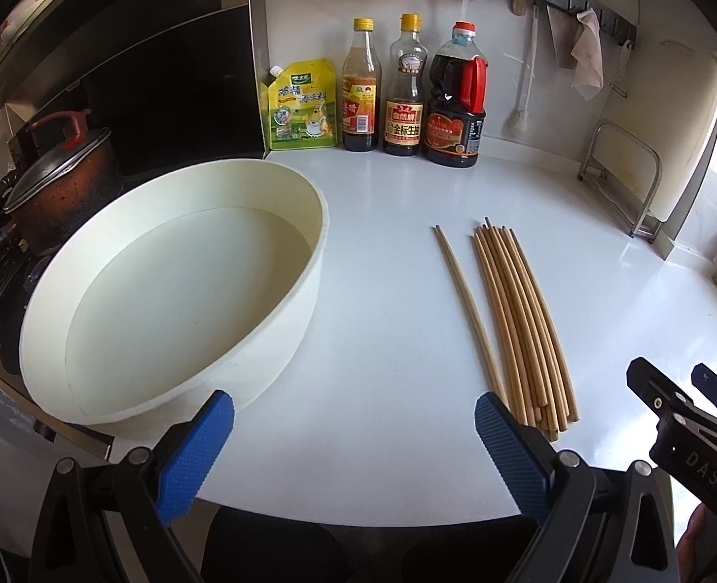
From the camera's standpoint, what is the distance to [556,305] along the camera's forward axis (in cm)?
25.7

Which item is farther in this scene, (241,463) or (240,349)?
(241,463)

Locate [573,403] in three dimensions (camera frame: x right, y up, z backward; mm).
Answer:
(169, -84, -181)

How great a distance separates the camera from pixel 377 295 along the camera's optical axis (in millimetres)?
261

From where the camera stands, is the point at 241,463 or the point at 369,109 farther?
the point at 369,109

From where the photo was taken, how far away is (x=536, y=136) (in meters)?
0.48

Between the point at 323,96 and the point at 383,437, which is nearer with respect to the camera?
the point at 383,437

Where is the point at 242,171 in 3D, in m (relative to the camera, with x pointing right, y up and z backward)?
(-0.122, 0.129, -0.287)

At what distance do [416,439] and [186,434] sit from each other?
0.15 meters

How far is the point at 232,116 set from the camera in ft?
1.42

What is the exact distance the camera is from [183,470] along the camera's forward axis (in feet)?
0.21

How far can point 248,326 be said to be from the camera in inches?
8.06

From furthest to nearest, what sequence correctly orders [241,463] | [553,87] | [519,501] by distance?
[553,87], [241,463], [519,501]

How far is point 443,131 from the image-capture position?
42.7 cm

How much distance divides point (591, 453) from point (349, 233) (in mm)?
312

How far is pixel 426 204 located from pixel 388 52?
288mm

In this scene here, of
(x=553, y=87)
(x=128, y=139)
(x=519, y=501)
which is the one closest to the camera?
(x=519, y=501)

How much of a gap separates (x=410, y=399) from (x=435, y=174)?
0.36 meters

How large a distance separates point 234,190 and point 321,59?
0.34 m

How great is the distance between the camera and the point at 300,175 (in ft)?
0.80

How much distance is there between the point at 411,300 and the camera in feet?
0.85

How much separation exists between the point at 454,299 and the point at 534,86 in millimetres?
504

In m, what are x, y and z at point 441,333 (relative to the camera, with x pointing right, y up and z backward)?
(0.066, -0.033, -0.234)
